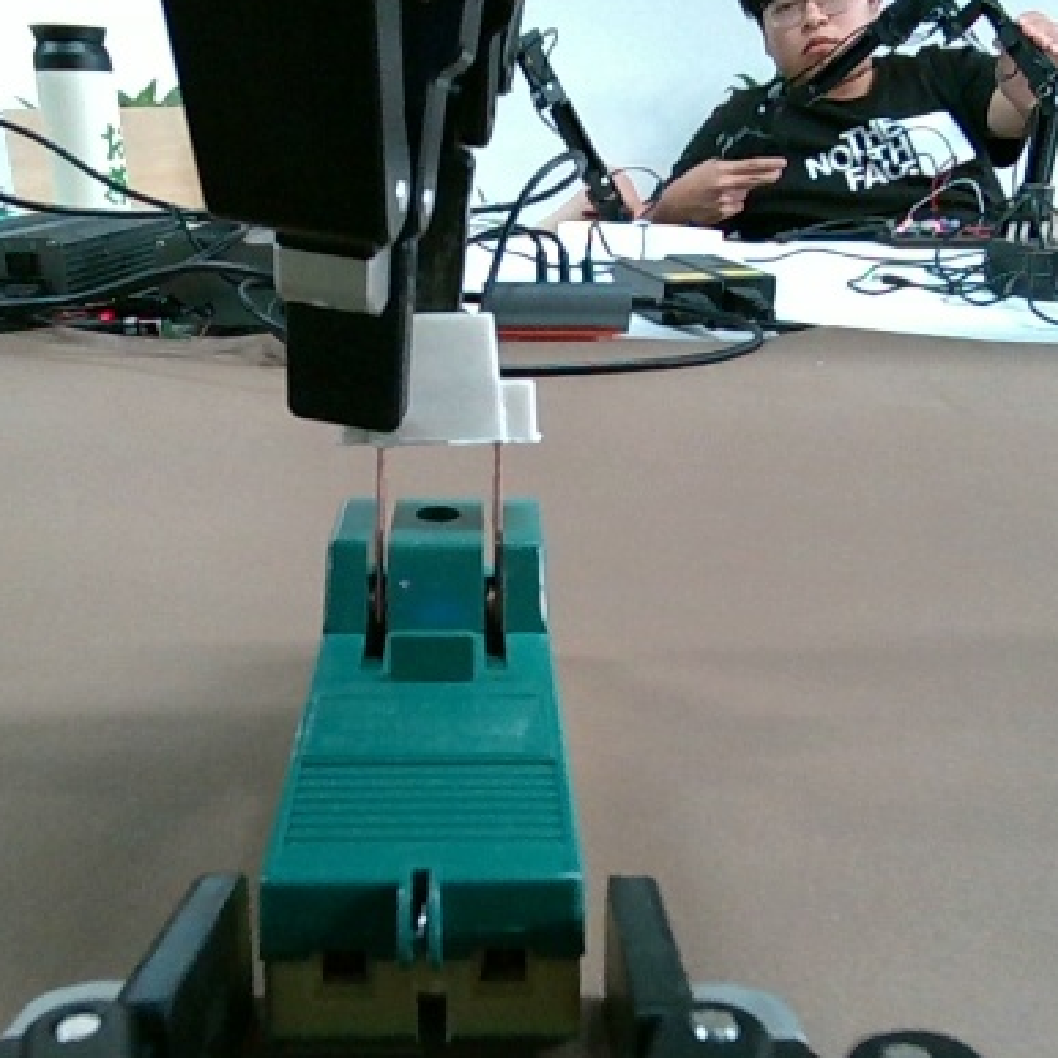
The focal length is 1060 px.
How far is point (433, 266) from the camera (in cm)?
21.6
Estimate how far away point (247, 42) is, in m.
0.142
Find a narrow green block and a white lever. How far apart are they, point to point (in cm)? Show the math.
Narrow green block: pixel (425, 810), depth ≈ 15.3 cm
White lever: pixel (441, 384), depth ≈ 21.7 cm
Offset across the image ≈ 7.3 cm
Depth offset = 21.7 − 15.3 = 6.4 cm
Distance = √(offset across the image² + depth offset²) = √(7.3² + 6.4²) = 9.7 cm
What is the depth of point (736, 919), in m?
0.175
